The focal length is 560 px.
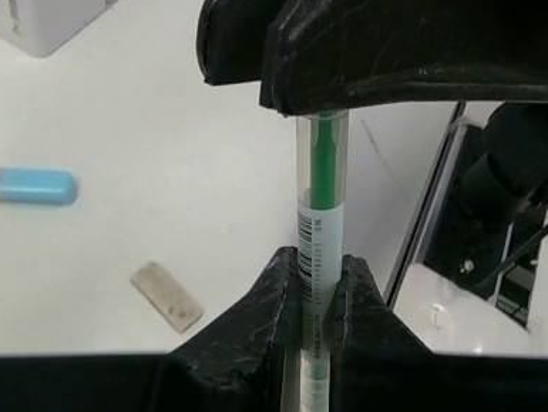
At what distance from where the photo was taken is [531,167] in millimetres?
420

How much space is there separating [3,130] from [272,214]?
0.705ft

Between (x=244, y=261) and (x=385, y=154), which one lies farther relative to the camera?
(x=385, y=154)

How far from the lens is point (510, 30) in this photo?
11.1 centimetres

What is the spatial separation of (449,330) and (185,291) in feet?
0.715

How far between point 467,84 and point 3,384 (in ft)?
0.324

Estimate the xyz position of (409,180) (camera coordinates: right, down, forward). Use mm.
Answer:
(133, -25, 539)

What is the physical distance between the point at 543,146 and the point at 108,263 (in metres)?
0.337

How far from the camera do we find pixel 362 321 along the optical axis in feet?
0.310

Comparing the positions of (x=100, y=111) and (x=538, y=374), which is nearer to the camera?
(x=538, y=374)

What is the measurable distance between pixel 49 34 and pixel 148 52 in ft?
0.281

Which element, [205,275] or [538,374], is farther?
[205,275]

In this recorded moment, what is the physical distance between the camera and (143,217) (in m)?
0.444

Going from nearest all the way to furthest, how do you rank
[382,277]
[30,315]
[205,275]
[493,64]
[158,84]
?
[493,64], [30,315], [205,275], [382,277], [158,84]

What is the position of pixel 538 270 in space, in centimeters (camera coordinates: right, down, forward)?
(26.4, 6.4, 52.9)

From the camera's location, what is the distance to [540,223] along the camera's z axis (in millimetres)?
535

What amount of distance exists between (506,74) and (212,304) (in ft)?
1.107

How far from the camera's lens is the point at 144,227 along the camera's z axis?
440mm

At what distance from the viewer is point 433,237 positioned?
1.629 feet

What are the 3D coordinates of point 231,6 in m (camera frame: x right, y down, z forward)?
(-0.007, -0.033, 0.093)

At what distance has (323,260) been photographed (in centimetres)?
11.9

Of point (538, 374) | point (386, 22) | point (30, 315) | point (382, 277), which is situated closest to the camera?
point (538, 374)

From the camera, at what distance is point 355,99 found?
9.2 centimetres
